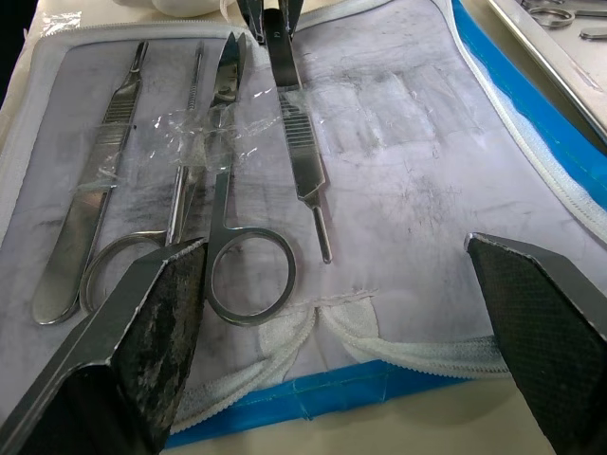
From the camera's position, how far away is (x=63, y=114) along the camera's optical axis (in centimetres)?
13.7

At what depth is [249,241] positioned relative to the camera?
0.106 m

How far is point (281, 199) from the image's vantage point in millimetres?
113

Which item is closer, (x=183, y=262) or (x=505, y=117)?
(x=183, y=262)

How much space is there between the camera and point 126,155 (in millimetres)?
124

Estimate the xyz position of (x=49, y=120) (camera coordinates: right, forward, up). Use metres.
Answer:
(-0.094, 0.135, 0.038)

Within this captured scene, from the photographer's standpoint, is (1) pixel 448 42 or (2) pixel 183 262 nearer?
(2) pixel 183 262

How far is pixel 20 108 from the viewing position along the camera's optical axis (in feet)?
0.442

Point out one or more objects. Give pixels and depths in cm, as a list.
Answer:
- scissors (219, 209): 11.1 cm

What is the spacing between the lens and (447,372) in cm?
8.4

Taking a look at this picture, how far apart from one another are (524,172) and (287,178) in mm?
73

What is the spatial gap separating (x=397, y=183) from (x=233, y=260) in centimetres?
5.4

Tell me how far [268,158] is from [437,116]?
2.37 inches

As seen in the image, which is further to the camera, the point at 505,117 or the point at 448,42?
the point at 448,42

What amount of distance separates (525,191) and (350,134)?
2.25 inches

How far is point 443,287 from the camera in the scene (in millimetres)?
95

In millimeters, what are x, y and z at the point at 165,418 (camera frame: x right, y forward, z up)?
(-26, 69, -37)

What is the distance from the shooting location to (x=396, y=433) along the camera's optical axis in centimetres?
8.1
